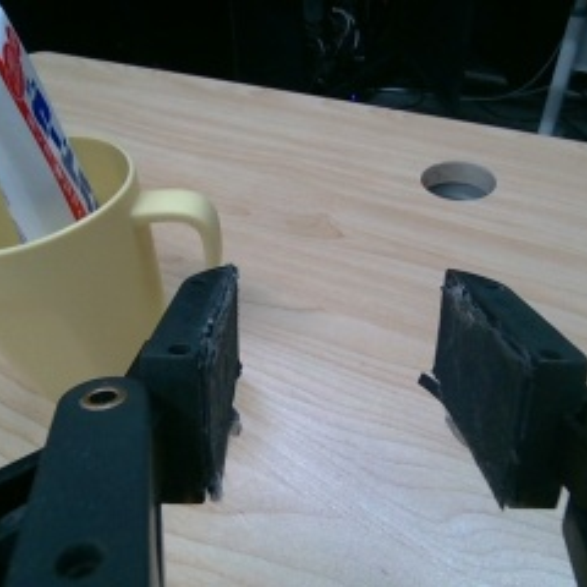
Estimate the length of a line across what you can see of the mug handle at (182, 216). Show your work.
True size ≈ 3.6 cm
Edges: (142, 191), (221, 240)
Size in pixels = √((221 − 142)² + (240 − 191)²) = 93 px
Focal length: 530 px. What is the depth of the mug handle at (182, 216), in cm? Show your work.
Distance from the camera = focal length × true size ÷ size in pixels = 530 × 3.6 ÷ 93 = 20.5 cm
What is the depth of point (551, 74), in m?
1.66
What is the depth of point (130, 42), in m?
1.43
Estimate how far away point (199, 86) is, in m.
0.52
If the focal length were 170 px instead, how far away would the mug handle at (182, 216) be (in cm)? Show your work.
Distance from the camera = focal length × true size ÷ size in pixels = 170 × 3.6 ÷ 93 = 6.6 cm
